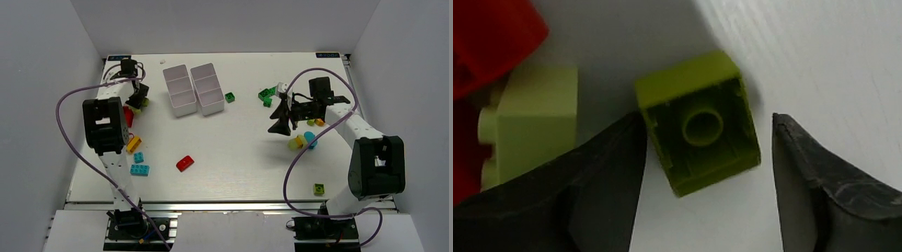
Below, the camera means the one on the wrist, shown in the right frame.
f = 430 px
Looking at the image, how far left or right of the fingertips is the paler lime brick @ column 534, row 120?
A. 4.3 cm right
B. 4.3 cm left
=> B.
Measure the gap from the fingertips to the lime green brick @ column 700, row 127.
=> 0.6 cm
